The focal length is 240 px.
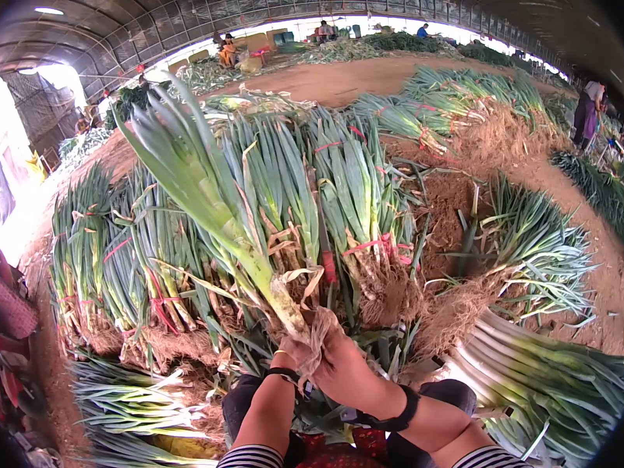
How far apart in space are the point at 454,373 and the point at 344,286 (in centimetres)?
47.5

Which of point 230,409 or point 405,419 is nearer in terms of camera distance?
point 405,419

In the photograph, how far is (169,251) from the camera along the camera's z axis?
82.6 centimetres

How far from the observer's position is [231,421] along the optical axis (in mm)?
343

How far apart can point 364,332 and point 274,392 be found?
0.461m

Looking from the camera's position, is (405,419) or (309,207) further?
(309,207)

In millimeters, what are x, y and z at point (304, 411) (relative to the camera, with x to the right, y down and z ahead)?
(-21, 584, 627)

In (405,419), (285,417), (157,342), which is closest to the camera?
(405,419)

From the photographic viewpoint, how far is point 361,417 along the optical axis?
0.769 feet

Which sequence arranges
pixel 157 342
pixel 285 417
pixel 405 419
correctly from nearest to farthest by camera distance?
1. pixel 405 419
2. pixel 285 417
3. pixel 157 342

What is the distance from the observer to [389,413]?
20.2cm

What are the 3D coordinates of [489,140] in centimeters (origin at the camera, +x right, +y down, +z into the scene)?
(137.9, -71.0, 137.1)

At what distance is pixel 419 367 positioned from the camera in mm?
567

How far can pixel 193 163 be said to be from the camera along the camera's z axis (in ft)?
0.949

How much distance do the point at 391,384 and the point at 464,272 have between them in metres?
0.957

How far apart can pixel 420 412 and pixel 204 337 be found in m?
0.788

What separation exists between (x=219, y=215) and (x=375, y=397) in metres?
0.264

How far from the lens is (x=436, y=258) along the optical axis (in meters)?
1.037

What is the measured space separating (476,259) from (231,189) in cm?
115.3

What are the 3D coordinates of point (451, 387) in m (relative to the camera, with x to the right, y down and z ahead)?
(0.259, 0.286, 0.318)

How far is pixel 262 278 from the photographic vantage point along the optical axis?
0.237 meters

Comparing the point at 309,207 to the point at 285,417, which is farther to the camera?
the point at 309,207

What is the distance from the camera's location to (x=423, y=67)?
5.804 ft
